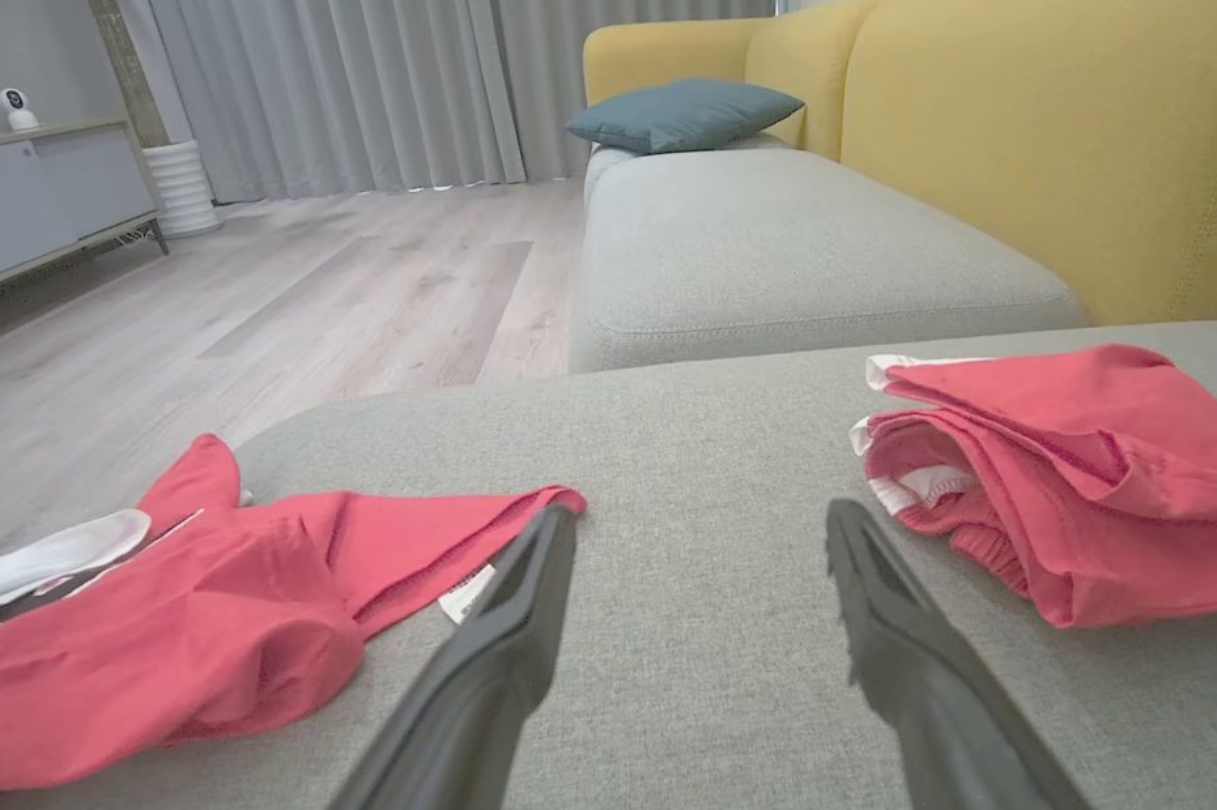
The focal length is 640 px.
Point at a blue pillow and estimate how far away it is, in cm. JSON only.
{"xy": [693, 114], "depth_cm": 158.2}
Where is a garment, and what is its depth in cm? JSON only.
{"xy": [1077, 463], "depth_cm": 21.0}
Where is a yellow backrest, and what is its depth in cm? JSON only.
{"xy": [1199, 127], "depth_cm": 57.5}
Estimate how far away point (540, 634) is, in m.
0.082
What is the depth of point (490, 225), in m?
2.578
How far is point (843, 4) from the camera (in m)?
1.591
